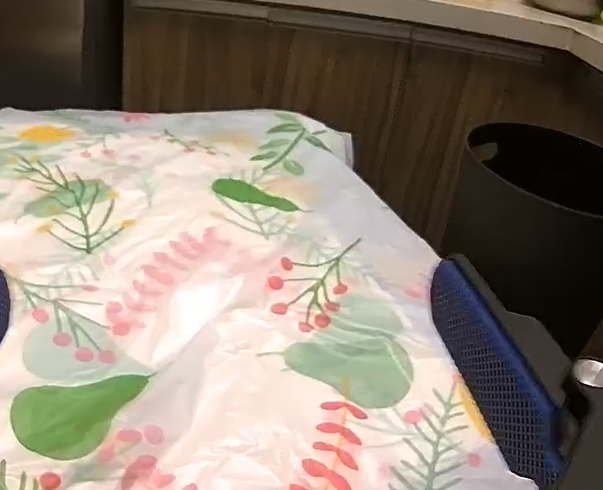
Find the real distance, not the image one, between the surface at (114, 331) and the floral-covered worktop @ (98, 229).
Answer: 11.4cm.
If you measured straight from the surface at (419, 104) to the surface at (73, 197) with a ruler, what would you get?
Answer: 79.4cm.
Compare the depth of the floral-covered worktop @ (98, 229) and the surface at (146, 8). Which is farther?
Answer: The surface at (146, 8).
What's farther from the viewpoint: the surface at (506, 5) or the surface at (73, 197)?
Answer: The surface at (506, 5).
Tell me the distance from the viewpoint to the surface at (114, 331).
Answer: 32.3cm.
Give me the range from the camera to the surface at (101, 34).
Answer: 96.7cm.
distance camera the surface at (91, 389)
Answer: 28.1cm.
